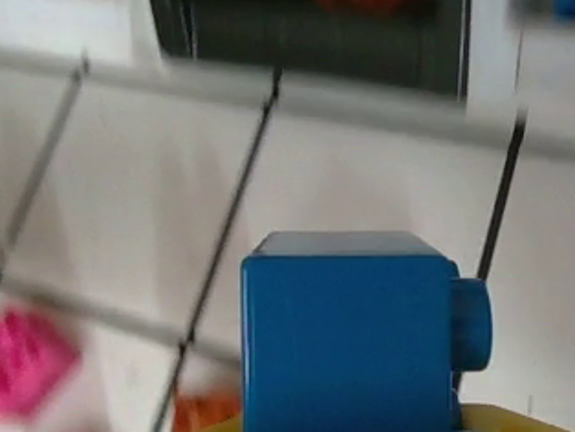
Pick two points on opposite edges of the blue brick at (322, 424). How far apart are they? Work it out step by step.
Actual span ≈ 2.0 cm
Edge pixels: (244, 424), (451, 424)
Span in the image = 451 − 244 = 207 px
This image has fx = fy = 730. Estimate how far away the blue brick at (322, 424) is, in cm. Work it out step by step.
Distance = focal length × actual span ÷ span in the image = 730 × 2.0 ÷ 207 = 7.1 cm
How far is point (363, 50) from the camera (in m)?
0.245
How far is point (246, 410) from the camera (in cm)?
7.1
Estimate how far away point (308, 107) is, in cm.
28.9
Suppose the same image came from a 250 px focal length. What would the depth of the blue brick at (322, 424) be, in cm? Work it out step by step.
Distance = focal length × actual span ÷ span in the image = 250 × 2.0 ÷ 207 = 2.4 cm
